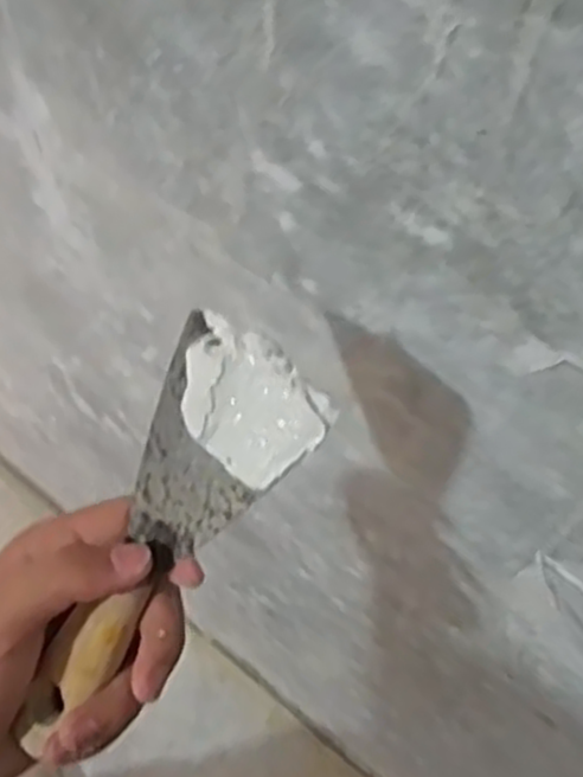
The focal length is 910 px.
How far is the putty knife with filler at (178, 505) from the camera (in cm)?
34.2
